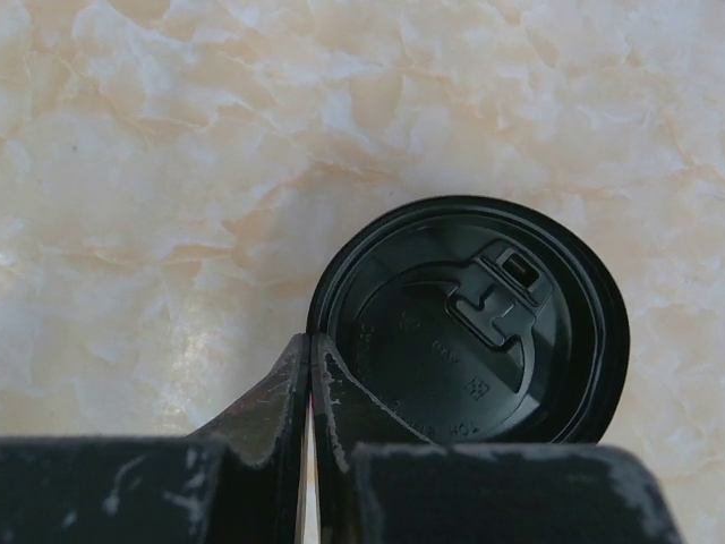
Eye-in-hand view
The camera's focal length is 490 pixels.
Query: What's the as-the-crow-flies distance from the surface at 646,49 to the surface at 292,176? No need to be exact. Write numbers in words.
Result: sixteen centimetres
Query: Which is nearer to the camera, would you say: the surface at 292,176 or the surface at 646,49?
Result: the surface at 292,176
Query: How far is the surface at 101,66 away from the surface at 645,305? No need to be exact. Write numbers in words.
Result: twenty-four centimetres
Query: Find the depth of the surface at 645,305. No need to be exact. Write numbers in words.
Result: twenty-two centimetres
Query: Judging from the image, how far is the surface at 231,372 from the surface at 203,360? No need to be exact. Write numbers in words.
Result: one centimetre
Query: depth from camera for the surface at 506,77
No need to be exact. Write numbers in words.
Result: twenty centimetres
